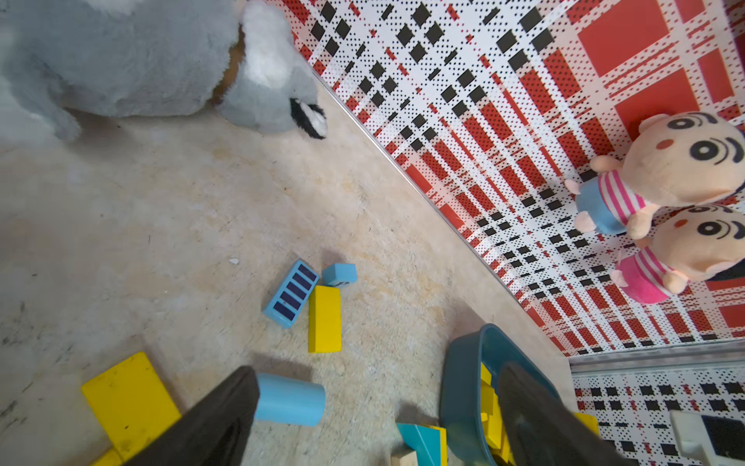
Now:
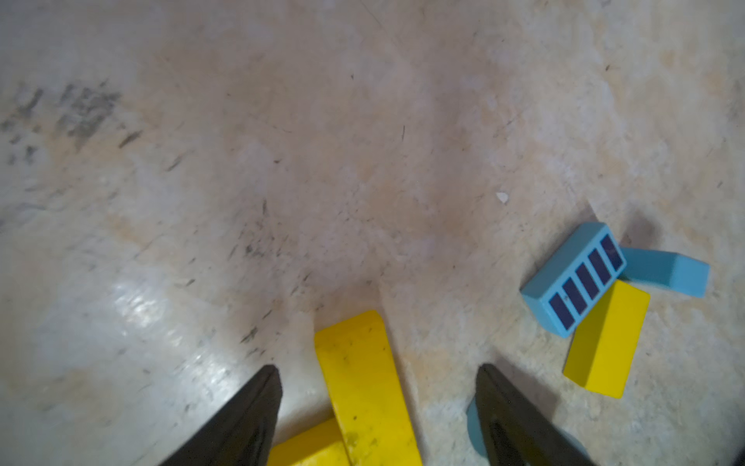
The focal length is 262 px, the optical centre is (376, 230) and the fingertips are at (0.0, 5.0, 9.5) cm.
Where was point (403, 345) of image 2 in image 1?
[172, 372]
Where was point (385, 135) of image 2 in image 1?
[134, 243]
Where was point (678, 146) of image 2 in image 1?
[339, 217]
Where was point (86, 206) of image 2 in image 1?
out of view
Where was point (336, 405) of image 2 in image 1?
[106, 427]
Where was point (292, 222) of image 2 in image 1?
[51, 312]
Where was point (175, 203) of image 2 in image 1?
out of view
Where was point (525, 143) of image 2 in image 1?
[242, 230]
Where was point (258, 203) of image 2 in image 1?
[15, 306]
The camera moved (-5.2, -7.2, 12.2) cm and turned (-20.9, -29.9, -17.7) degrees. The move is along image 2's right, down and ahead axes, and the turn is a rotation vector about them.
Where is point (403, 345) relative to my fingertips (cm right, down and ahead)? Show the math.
Same point in image 1: (172, 372)
Lens distortion: small
With the camera's turn undone = (172, 372) rotated by (20.9, 29.9, 17.7) degrees = (335, 217)
Parallax in y = 217 - 345 = -128 px
Pixels from centre = 217 - 230 = -13 px
Depth = (focal length * move down - pixels from centre * move ahead) / parallax = (262 * (-7.2) - (-13) * 12.2) / (-128) = (-1886.4 - (-158.6)) / (-128) = -1727.8 / (-128) = 13.5 cm
Right of the camera ≈ 1.4 cm
Down from the camera ≈ 5.5 cm
From the fingertips = (right, down, depth) - fingertips = (1.4, 5.5, 13.5) - (0.0, 5.0, 9.5) = (1.4, 0.5, 4.0) cm
Between the fingers? no
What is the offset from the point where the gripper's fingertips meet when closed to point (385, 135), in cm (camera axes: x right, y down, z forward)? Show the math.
Same point in image 1: (134, 243)
Lens distortion: small
With the camera's turn undone = (134, 243) rotated by (20.9, 29.9, 17.7) degrees = (325, 110)
Parallax in x = 325 - 385 = -60 px
Pixels from centre = 325 - 376 = -51 px
Depth = (focal length * move right - pixels from centre * move ahead) / parallax = (262 * (-5.2) - (-51) * 12.2) / (-60) = (-1362.4 - (-622.2)) / (-60) = -740.2 / (-60) = 12.3 cm
Right of the camera ≈ 0.4 cm
Down from the camera ≈ -4.2 cm
From the fingertips = (right, down, depth) - fingertips = (0.4, -4.2, 12.3) - (0.0, 5.0, 9.5) = (0.4, -9.2, 2.8) cm
Between the fingers? no
